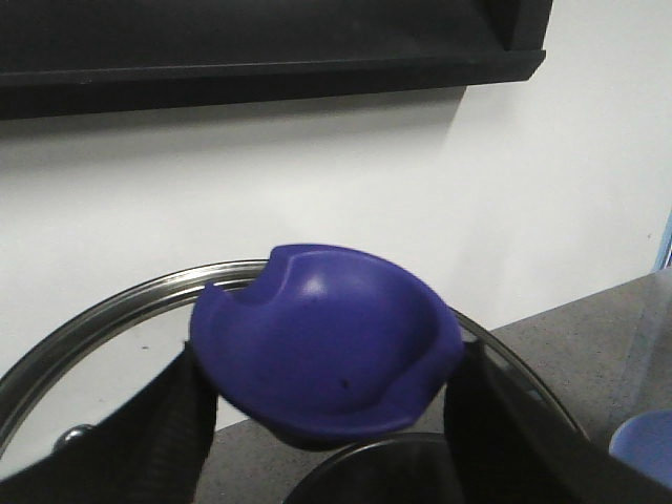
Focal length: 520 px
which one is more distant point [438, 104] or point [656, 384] point [656, 384]
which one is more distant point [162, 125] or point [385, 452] point [162, 125]
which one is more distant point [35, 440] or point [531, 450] point [35, 440]
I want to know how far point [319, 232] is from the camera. approx. 44.1 centimetres
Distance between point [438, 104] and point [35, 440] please approx. 41.5 centimetres
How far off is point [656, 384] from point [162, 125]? approx. 53.5 centimetres
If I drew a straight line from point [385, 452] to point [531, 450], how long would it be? approx. 22.9 centimetres
